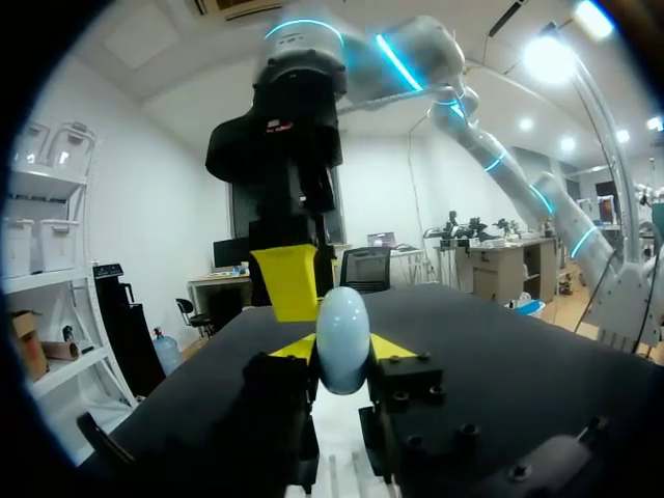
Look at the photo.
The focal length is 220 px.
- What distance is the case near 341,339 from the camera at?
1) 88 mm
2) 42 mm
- 1
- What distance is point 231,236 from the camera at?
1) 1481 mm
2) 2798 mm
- 2
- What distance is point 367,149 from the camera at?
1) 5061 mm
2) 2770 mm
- 2
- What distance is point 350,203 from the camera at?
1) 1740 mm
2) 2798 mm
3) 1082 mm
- 2
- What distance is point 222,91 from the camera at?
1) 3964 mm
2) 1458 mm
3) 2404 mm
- 2
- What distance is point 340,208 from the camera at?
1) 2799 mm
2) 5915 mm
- 1
